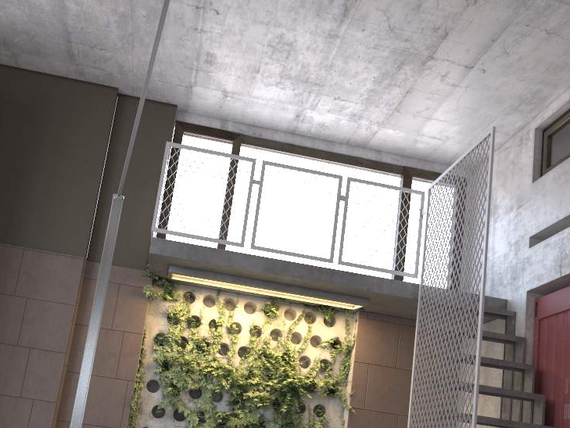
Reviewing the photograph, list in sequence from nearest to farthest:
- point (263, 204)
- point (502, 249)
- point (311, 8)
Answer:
point (311, 8)
point (502, 249)
point (263, 204)

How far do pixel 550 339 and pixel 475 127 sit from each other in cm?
253

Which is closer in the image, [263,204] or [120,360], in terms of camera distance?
[120,360]

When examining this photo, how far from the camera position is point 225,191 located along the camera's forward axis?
7.96 m

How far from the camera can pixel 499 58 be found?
6.59 metres

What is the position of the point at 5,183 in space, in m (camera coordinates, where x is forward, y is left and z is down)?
(7.21, 2.94, -0.32)

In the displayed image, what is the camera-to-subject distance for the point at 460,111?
295 inches

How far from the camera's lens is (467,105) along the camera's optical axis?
7366 mm

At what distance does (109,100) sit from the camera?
776 cm

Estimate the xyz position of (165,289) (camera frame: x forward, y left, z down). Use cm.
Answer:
(737, 130, 81)

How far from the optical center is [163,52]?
7.10m

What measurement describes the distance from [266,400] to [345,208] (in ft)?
7.07

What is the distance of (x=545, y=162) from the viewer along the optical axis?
23.4ft

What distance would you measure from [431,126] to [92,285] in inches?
160

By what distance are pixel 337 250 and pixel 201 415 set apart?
7.99ft

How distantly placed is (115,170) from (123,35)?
1449mm

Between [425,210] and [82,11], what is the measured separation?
380 centimetres

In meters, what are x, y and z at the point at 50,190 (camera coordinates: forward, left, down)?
(7.28, 2.48, -0.25)

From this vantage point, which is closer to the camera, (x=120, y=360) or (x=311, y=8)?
(x=311, y=8)

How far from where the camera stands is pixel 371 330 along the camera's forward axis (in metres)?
7.53

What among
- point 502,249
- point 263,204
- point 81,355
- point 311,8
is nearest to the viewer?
point 311,8

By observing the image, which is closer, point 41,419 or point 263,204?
point 41,419

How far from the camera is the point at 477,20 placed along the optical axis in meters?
6.16
